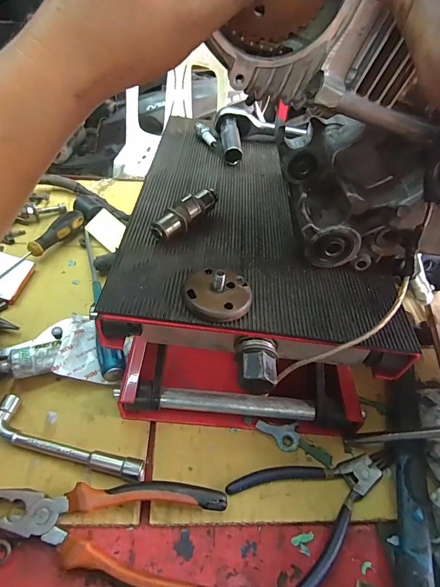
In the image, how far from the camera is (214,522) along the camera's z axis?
306 mm

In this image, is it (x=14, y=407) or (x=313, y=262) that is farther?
(x=14, y=407)

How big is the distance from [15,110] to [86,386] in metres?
0.28

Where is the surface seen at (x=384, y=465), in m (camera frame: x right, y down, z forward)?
(0.151, 0.158, 0.339)

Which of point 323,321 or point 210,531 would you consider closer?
point 323,321

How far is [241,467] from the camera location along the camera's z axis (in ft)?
1.09

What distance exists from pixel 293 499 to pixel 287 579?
0.06 meters

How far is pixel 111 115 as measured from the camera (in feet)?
5.14

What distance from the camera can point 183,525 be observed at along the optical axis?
0.30 m

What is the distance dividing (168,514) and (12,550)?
0.404 feet

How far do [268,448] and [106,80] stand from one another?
0.33 m

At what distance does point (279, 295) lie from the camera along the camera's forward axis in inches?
10.69

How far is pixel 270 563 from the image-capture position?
0.29 m

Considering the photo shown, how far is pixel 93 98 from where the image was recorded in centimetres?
18.4

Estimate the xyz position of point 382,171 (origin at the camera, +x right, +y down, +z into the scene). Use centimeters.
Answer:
(12.1, -9.1, 27.0)

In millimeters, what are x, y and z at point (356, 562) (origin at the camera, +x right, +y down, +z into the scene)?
(110, 218, 299)

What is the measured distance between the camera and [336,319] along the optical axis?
26.2 cm

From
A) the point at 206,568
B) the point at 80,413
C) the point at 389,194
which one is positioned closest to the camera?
the point at 389,194

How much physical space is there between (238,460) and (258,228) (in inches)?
8.52

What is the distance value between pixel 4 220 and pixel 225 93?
4.364 ft

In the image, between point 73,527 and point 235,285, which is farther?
point 73,527

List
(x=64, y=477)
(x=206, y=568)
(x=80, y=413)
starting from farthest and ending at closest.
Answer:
(x=80, y=413) > (x=64, y=477) > (x=206, y=568)

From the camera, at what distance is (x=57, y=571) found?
27.3cm
